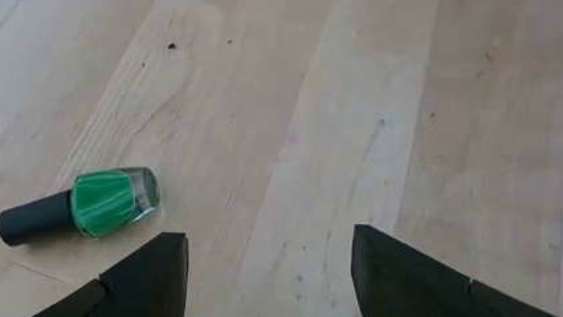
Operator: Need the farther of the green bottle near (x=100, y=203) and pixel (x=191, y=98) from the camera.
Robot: pixel (x=191, y=98)
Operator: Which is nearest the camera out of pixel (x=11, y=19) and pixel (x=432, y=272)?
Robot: pixel (x=432, y=272)
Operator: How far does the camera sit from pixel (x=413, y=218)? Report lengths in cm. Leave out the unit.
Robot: 15.0
